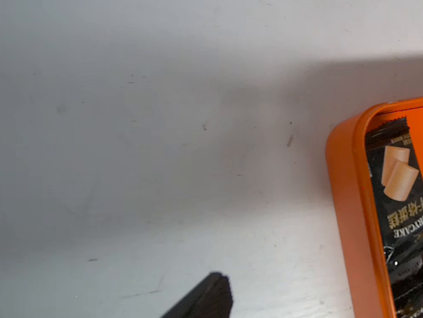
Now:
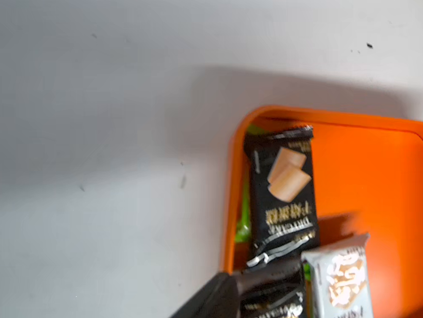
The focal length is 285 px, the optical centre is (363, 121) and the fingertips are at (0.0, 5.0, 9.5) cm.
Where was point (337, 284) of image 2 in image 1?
out of view
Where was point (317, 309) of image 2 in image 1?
out of view
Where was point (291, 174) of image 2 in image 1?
[401, 172]
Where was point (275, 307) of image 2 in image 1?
[417, 309]
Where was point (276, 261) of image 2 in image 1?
[403, 261]
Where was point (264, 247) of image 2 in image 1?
[393, 252]
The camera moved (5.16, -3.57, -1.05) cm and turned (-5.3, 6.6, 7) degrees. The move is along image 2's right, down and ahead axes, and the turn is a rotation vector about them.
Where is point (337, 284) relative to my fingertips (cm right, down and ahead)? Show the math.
Match in image 1: out of view, so can't triangulate
Depth by eye ≈ 19.3 cm
Right of the camera ≈ -1.8 cm
Down from the camera ≈ 10.3 cm
From the fingertips = (right, down, depth) - fingertips = (-1.8, 10.3, 19.3) - (0.0, 5.0, 9.5) = (-1.8, 5.3, 9.8) cm
Between the fingers? no
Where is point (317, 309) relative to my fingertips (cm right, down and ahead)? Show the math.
Match in image 1: out of view, so can't triangulate
Depth by eye ≈ 18.5 cm
Right of the camera ≈ -3.0 cm
Down from the camera ≈ 11.4 cm
From the fingertips = (right, down, depth) - fingertips = (-3.0, 11.4, 18.5) - (0.0, 5.0, 9.5) = (-3.0, 6.4, 9.0) cm
Between the fingers? no
